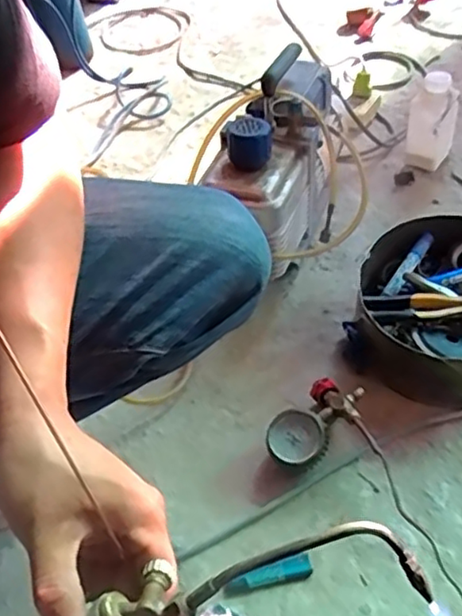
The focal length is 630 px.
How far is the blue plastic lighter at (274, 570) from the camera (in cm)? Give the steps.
Edge pixels: (225, 590), (311, 563)
Real size ≈ 8.9 cm
Size in pixels = √((311 − 225)² + (590 − 563)²) = 90 px
Depth = focal length × real size / size in pixels = 630 × 8.9 / 90 = 62.3 cm
